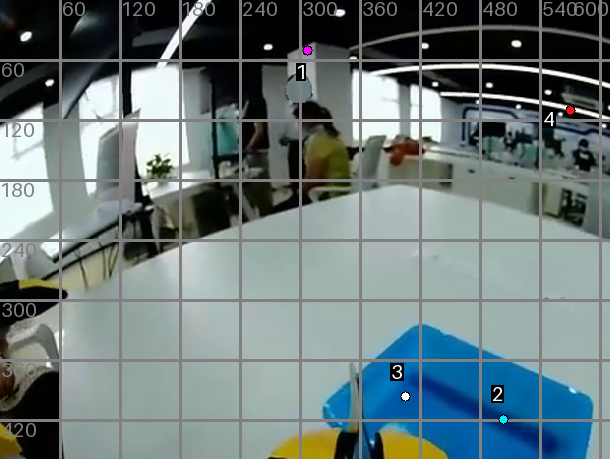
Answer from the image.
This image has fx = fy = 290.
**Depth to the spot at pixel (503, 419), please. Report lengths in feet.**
0.5 ft.

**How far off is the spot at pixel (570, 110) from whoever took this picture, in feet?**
11.3 ft.

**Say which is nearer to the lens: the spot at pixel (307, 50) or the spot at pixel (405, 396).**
The spot at pixel (405, 396).

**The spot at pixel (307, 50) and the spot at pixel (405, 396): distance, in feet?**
13.9 ft.

